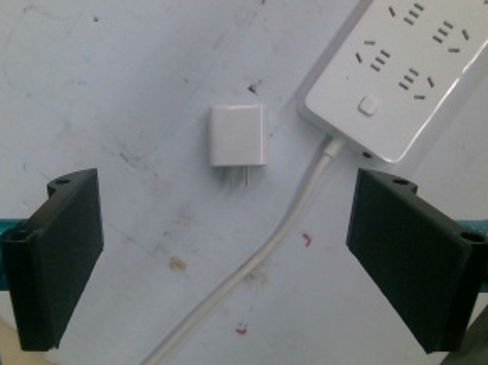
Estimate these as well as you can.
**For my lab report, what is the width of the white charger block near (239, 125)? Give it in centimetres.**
4.6

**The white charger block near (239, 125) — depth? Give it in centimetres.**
29.3

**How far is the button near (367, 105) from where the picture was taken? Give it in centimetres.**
27.3

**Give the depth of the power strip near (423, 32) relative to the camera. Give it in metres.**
0.274

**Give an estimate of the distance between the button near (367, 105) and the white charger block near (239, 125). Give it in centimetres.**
9.7

